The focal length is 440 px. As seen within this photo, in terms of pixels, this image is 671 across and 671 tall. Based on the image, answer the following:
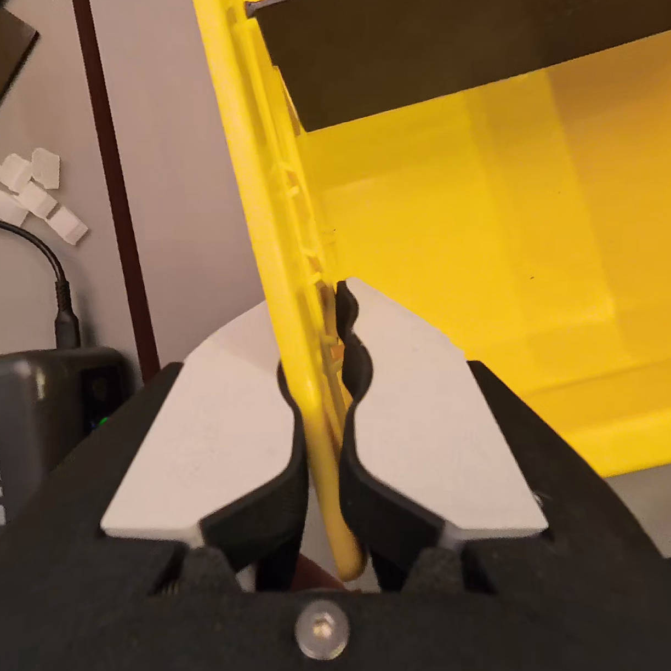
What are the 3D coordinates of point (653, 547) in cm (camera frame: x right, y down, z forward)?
(4.4, 2.9, 6.3)

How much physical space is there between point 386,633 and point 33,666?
0.037 m

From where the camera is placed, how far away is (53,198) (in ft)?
0.675

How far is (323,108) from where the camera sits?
6.73 inches

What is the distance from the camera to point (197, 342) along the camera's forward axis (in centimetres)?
19.2

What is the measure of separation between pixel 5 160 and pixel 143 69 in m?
0.082

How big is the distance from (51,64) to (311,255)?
0.628ft

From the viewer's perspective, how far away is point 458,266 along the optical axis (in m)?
0.184

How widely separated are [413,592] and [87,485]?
5.1 centimetres

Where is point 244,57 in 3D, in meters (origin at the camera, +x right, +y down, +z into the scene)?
(-0.022, -0.067, 0.104)

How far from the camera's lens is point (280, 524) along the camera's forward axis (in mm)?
73

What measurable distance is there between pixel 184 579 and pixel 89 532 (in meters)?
0.017

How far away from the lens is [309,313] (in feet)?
0.339

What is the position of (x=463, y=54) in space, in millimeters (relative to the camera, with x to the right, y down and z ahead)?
(46, -102, 157)

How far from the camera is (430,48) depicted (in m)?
0.149

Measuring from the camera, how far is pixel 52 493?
0.068 metres

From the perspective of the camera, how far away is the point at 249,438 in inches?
3.03
